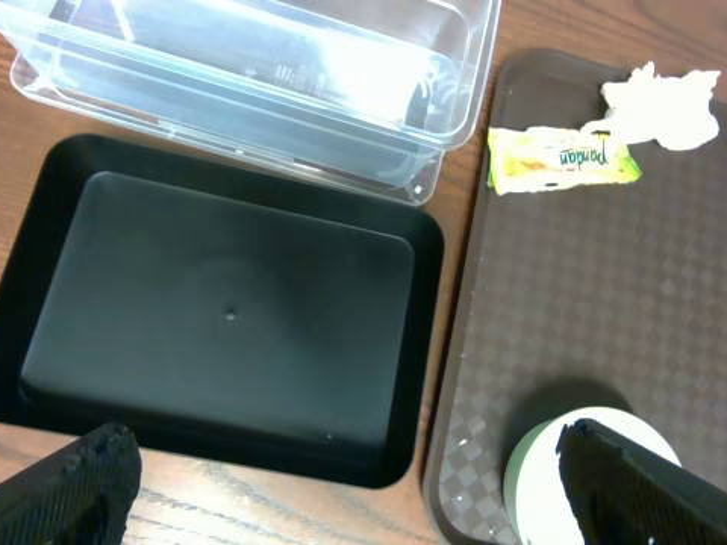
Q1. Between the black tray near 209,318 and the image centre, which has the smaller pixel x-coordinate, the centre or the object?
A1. the object

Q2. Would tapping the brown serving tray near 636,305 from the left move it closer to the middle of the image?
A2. no

